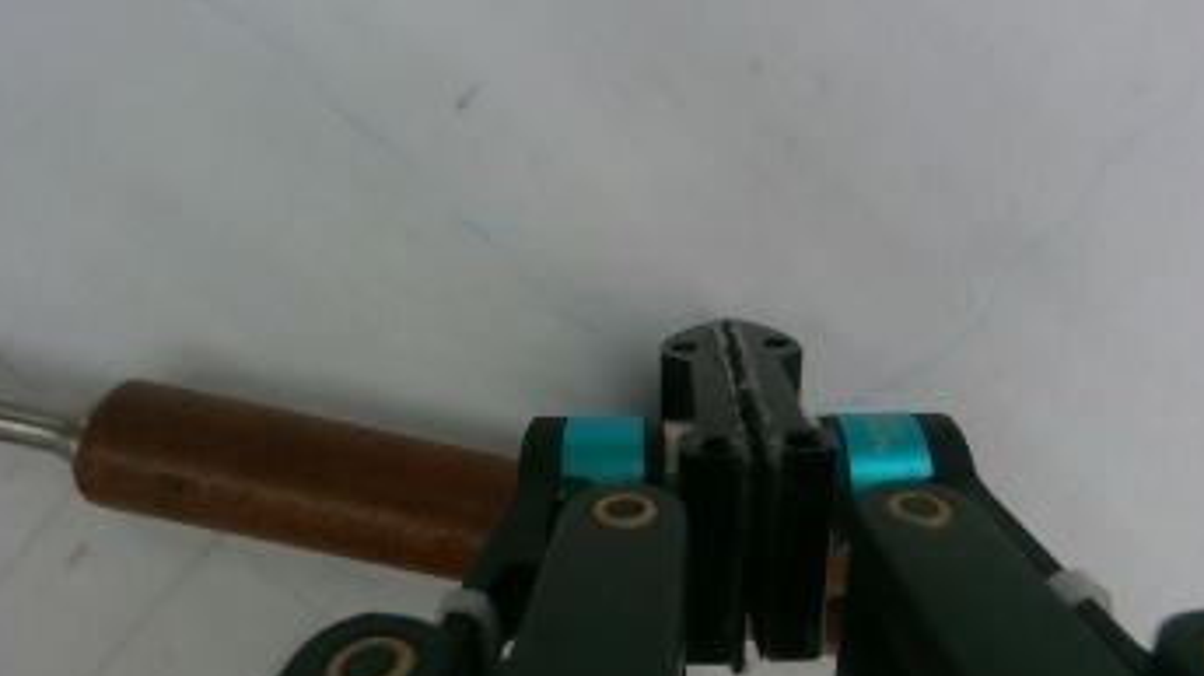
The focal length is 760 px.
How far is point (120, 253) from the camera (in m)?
0.106
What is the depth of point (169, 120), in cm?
10.3
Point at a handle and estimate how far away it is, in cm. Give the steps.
Location: (295, 474)
Edge pixels: (280, 540), (307, 413)
Span in pixels = sqrt((307 - 280)^2 + (540 - 413)^2) = 130 px
Actual span: about 1.7 cm
Depth = focal length * actual span / span in pixels = 760 * 1.7 / 130 = 9.9 cm
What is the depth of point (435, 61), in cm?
10.4
